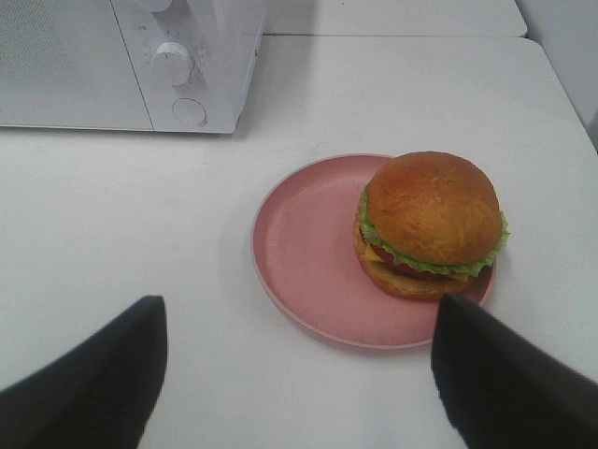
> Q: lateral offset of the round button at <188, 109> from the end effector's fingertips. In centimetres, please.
11.1 cm left or so.
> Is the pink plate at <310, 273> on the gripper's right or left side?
Looks like right.
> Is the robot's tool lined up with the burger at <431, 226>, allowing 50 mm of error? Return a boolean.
false
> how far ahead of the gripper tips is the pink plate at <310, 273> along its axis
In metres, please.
The pink plate at <310, 273>: 0.265 m.
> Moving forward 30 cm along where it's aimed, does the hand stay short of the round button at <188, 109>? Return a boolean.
true
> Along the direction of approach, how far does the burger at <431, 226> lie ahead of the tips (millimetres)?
That'd be 205 mm.
